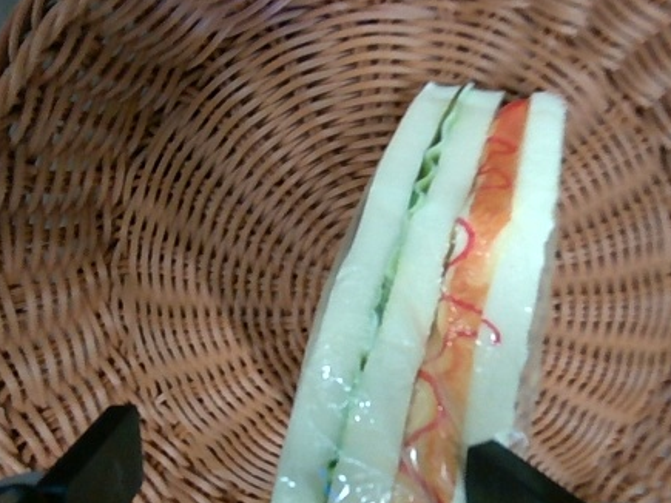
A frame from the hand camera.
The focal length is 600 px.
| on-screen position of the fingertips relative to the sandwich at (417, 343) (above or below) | below |
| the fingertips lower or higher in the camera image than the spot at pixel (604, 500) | higher |
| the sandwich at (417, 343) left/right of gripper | right |
